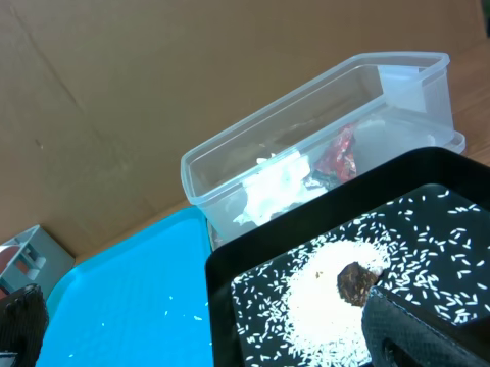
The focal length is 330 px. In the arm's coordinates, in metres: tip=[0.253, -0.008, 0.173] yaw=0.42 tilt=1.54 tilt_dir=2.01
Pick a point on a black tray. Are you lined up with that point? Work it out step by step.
Black tray: at (429, 166)
Where the gripper would land if lowered straight down: below the picture
Error right in the picture: about 0.172 m
Error up in the picture: about 0.245 m
Picture right, in the arm's axes = (cos(yaw), sin(yaw)) = (cos(0.42), sin(0.42)) = (0.913, 0.408)
Picture up, in the arm's axes = (-sin(yaw), cos(yaw)) = (-0.408, 0.913)
Move = error right * picture right + error up * picture up = 0.172 * (0.913, 0.408) + 0.245 * (-0.408, 0.913) = (0.057, 0.294) m
Goal = tip + move = (0.253, -0.008) + (0.057, 0.294) = (0.310, 0.286) m
Length of the move = sqrt(0.057^2 + 0.294^2) = 0.299 m
Lined up (within 0.02 m)? 0.299 >= 0.02, so no
